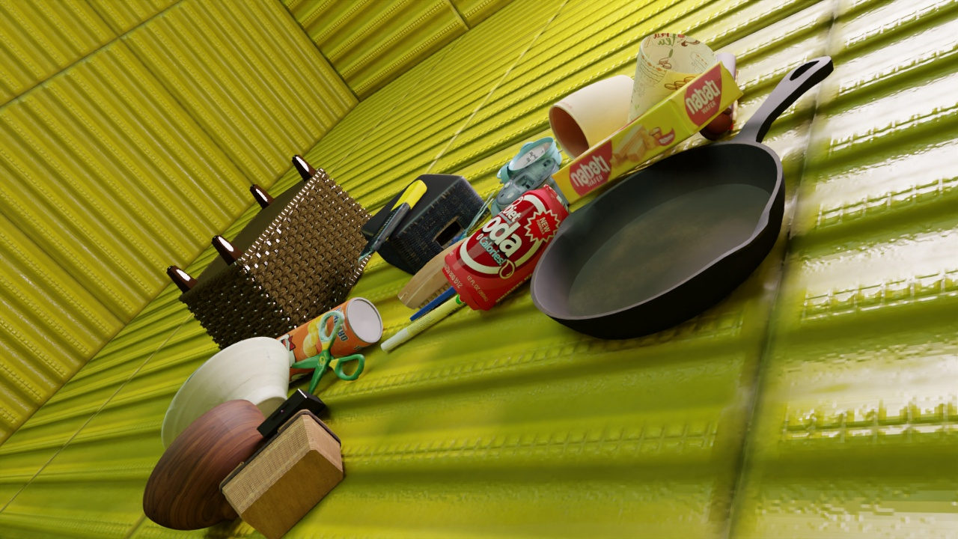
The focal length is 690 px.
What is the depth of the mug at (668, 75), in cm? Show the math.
Edges: (628, 117), (715, 57)
True size parallel to the image plane ≈ 11.8 cm
Size in pixels = √((715 − 628)² + (117 − 57)²) = 106 px
Depth = focal length × true size ÷ size in pixels = 690 × 11.8 ÷ 106 = 76.8 cm
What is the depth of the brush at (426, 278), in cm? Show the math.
Edges: (401, 302), (463, 240)
True size parallel to the image plane ≈ 10.7 cm
Size in pixels = √((463 − 401)² + (302 − 240)²) = 88 px
Depth = focal length × true size ÷ size in pixels = 690 × 10.7 ÷ 88 = 83.9 cm
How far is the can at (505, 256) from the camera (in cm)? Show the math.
Edges: (456, 291), (565, 204)
True size parallel to the image plane ≈ 14.9 cm
Size in pixels = √((565 − 456)² + (291 − 204)²) = 139 px
Depth = focal length × true size ÷ size in pixels = 690 × 14.9 ÷ 139 = 74.0 cm
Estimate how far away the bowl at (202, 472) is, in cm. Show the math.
Edges: (225, 402), (184, 530)
True size parallel to the image plane ≈ 14.0 cm
Size in pixels = √((225 − 184)² + (530 − 402)²) = 134 px
Depth = focal length × true size ÷ size in pixels = 690 × 14.0 ÷ 134 = 72.1 cm
